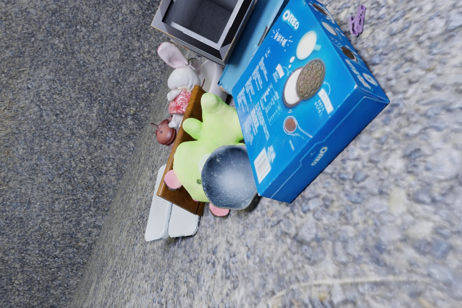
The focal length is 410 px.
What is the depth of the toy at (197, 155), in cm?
75.8
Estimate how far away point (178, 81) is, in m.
0.932
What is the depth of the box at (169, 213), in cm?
97.8
